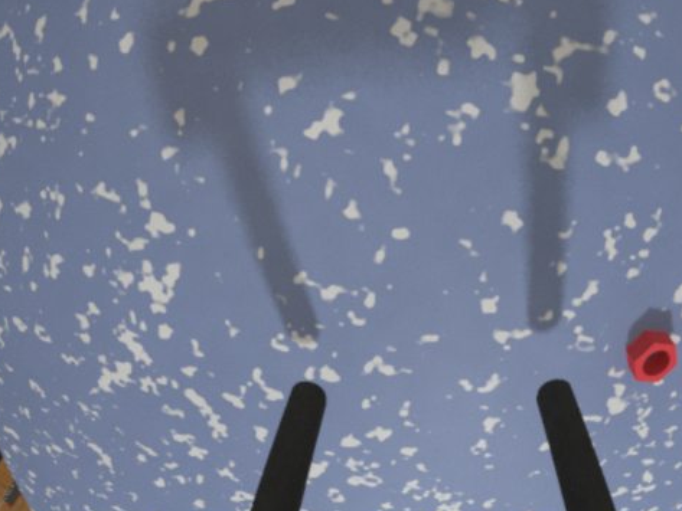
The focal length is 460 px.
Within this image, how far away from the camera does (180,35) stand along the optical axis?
4.45 inches

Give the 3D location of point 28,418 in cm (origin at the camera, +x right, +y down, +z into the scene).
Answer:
(-17.0, 8.1, 19.5)

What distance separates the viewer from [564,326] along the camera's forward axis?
131mm

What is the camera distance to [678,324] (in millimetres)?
125

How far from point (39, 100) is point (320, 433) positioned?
0.155m

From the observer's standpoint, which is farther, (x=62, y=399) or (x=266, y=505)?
(x=62, y=399)

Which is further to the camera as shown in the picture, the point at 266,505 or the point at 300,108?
the point at 300,108

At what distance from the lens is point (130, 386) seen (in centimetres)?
16.9

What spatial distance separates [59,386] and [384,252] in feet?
0.529

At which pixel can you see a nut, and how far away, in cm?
(655,363), 12.8 cm

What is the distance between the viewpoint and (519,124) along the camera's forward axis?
0.360ft

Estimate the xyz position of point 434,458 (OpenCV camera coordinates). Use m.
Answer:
(0.034, 0.078, 0.161)

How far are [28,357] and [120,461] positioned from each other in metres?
0.066

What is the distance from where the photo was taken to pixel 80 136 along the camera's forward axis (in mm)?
129

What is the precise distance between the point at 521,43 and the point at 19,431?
11.44 inches

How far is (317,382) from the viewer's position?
6.01 inches

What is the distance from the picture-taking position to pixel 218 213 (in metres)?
0.133
